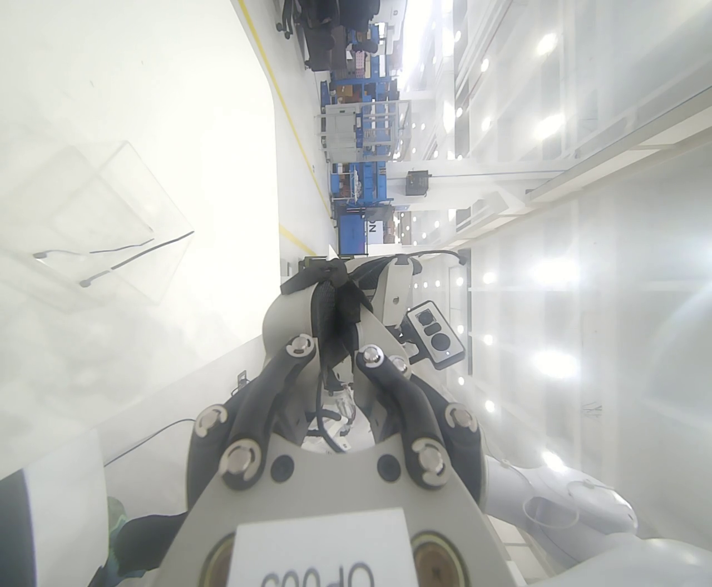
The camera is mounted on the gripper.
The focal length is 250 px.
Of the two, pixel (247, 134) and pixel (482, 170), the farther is pixel (482, 170).
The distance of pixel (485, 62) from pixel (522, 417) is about 6.93m.
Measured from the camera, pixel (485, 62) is 4.90m away.
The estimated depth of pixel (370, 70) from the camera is 4.70m.
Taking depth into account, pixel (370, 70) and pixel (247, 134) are 5.79m apart.
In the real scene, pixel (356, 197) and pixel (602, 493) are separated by 6.13m, point to point.
